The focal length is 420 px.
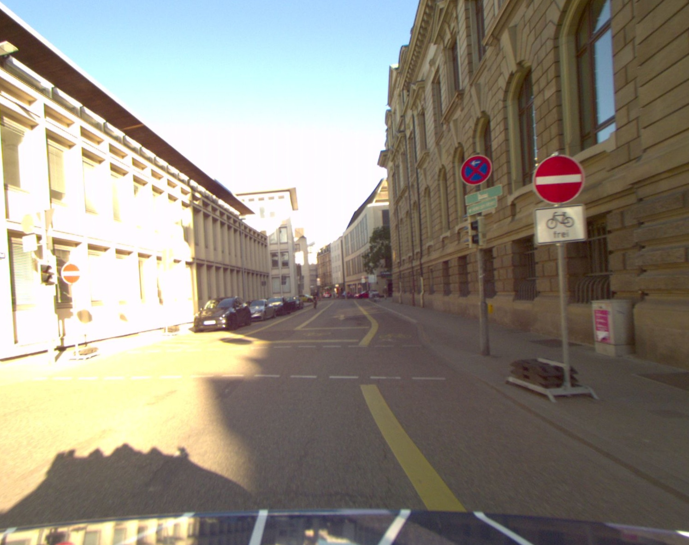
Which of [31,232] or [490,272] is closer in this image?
[31,232]

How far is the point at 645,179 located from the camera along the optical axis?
25.4ft

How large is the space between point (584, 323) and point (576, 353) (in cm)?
67

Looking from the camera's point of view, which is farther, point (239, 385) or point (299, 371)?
point (299, 371)

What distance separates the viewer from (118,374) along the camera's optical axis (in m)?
9.12

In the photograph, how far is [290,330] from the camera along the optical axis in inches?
667

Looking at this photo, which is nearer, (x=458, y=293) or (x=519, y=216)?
(x=519, y=216)

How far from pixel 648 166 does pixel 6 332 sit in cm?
1487

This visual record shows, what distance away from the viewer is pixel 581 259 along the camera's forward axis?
35.6ft

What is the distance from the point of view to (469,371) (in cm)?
838

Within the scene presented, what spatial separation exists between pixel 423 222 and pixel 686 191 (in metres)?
22.3

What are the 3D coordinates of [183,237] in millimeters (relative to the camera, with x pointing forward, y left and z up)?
(24128, 9822, 2136)

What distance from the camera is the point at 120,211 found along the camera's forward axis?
17817mm

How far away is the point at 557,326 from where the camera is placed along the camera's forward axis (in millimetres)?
11186

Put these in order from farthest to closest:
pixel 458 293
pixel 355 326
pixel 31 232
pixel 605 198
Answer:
pixel 458 293, pixel 355 326, pixel 31 232, pixel 605 198

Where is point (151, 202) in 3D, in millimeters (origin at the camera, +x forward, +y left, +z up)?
(20221, 9953, 3590)

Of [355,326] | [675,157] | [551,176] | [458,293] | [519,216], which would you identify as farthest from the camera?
[458,293]

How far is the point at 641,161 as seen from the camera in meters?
8.44

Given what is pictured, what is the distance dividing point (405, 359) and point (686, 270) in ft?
16.3

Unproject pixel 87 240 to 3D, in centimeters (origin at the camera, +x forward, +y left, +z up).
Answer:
(1447, 980, 125)

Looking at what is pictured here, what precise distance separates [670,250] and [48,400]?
34.7 ft

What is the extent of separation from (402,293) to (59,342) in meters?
30.8

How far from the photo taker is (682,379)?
23.3 feet
